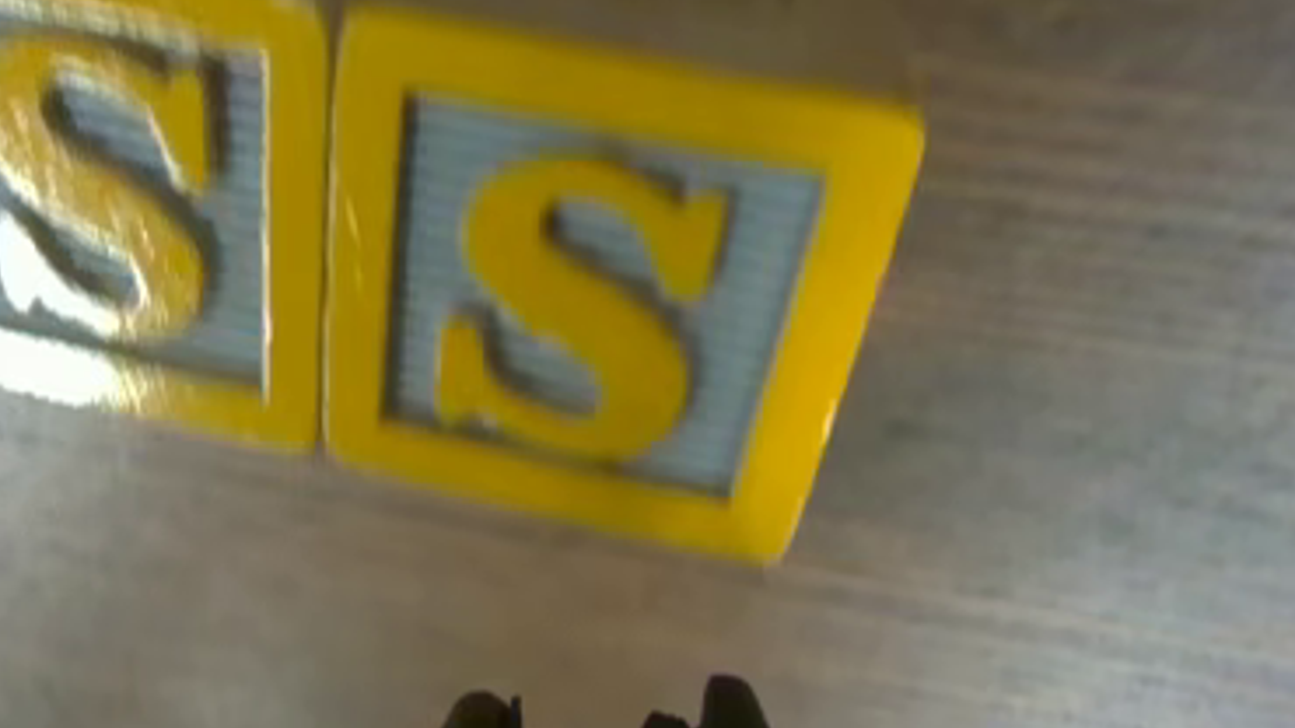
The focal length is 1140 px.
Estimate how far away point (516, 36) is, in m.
0.056
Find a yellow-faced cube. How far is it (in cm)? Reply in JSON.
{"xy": [628, 148], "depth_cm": 5.8}
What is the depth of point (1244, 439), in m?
0.093
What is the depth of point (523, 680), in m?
0.126
